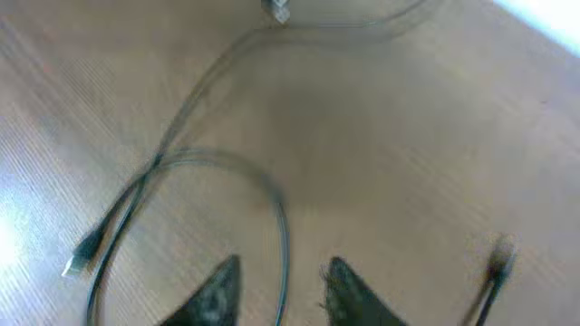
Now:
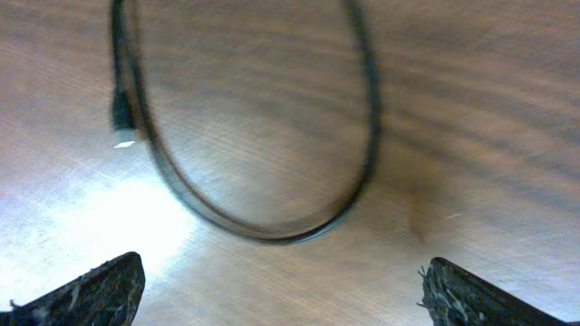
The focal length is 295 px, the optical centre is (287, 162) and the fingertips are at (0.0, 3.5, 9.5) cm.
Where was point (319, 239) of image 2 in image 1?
out of view
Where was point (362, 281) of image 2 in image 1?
out of view
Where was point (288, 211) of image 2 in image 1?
out of view
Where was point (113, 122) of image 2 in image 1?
[79, 248]
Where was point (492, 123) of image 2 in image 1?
out of view
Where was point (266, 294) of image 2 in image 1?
out of view
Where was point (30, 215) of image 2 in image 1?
out of view
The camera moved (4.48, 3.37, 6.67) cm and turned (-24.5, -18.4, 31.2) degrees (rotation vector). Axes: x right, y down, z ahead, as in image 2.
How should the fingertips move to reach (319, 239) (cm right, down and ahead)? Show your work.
Match in image 1: out of view, so can't triangulate
Estimated depth ≈ 12.7 cm
Right of the camera = (x − centre x) × depth ÷ focal length = (319 − 287) × 12.7 ÷ 295 = 1.4 cm
Down from the camera = (y − centre y) × depth ÷ focal length = (239 − 162) × 12.7 ÷ 295 = 3.3 cm
Offset = (right, down, depth) − fingertips = (1.4, 3.3, 12.7) − (0.0, 3.5, 9.5) = (1.4, -0.2, 3.2) cm
Between the fingers? no
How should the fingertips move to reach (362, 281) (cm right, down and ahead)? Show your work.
Match in image 1: out of view, so can't triangulate
Estimated depth ≈ 12.3 cm
Right of the camera = (x − centre x) × depth ÷ focal length = (362 − 287) × 12.3 ÷ 295 = 3.1 cm
Down from the camera = (y − centre y) × depth ÷ focal length = (281 − 162) × 12.3 ÷ 295 = 5.0 cm
Offset = (right, down, depth) − fingertips = (3.1, 5.0, 12.3) − (0.0, 3.5, 9.5) = (3.1, 1.5, 2.8) cm
Between the fingers? no
